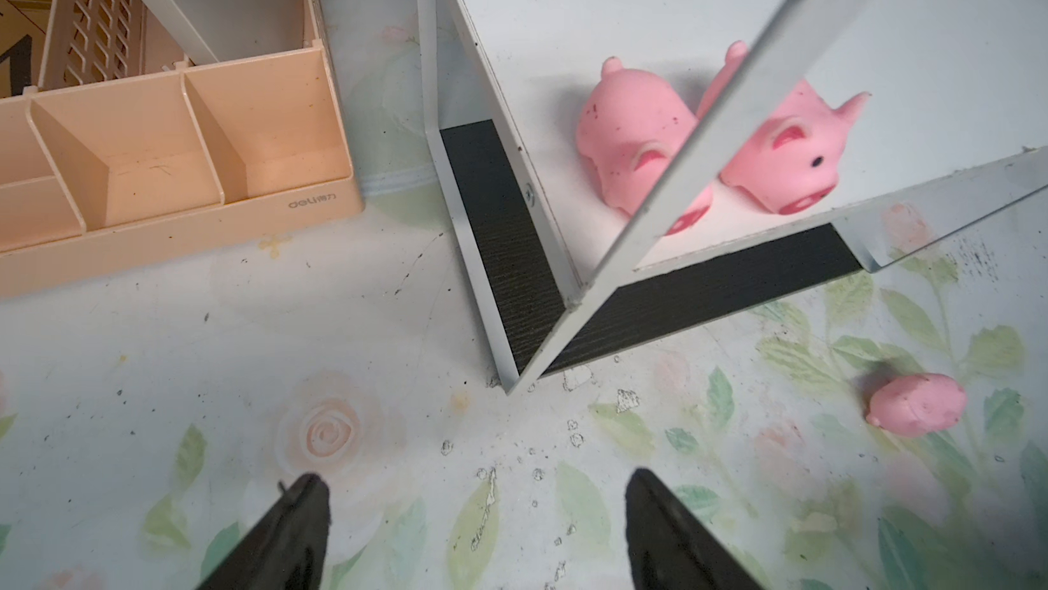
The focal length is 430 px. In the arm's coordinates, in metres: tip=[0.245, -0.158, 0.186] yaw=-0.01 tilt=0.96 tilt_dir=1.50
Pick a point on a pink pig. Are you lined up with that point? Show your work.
Pink pig: pixel (635, 123)
Where the gripper would land if it went straight down: (449, 479)
Offset right in the image ~ 0.042 m
Offset up in the image ~ 0.078 m
Image right, in the arm's axes = (cos(yaw), sin(yaw)) = (cos(-0.01), sin(-0.01)) = (1.000, -0.010)
Image up, in the arm's axes = (-sin(yaw), cos(yaw)) = (0.010, 1.000)
Move = offset right * image right + offset up * image up = 0.042 * (1.000, -0.010) + 0.078 * (0.010, 1.000) = (0.043, 0.078) m
Goal = tip + move = (0.245, -0.158) + (0.043, 0.078) = (0.288, -0.080) m
Distance to move = sqrt(0.043**2 + 0.078**2) = 0.089 m
Lined up (within 0.02 m)? 0.089 >= 0.02, so no
